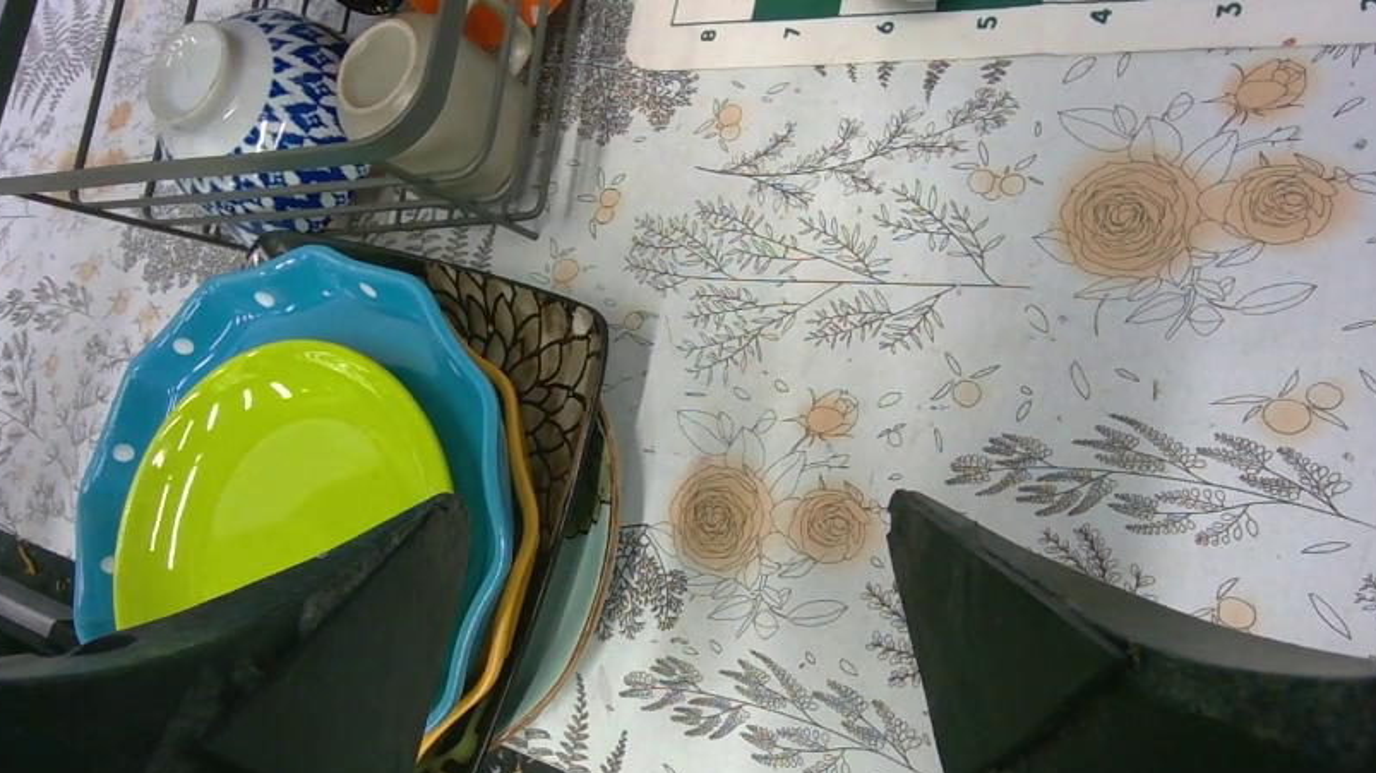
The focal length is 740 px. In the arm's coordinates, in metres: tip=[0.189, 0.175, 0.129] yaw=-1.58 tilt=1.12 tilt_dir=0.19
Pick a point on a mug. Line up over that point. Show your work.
Mug: pixel (382, 67)
Going straight down, the gripper lands at: (817, 539)
Error right in the image ≈ -0.138 m
Error up in the image ≈ 0.175 m
Image right, in the arm's axes = (cos(yaw), sin(yaw)) = (cos(-1.58), sin(-1.58)) = (-0.009, -1.000)
Image up, in the arm's axes = (-sin(yaw), cos(yaw)) = (1.000, -0.009)
Move = error right × image right + error up × image up = -0.138 × (-0.009, -1.000) + 0.175 × (1.000, -0.009) = (0.176, 0.136) m
New position = tip + move = (0.189, 0.175) + (0.176, 0.136) = (0.365, 0.311) m
Distance to move = √(0.176² + 0.136²) = 0.222 m
Lined up before moving (within 0.02 m)? 0.222 ≥ 0.02, so no
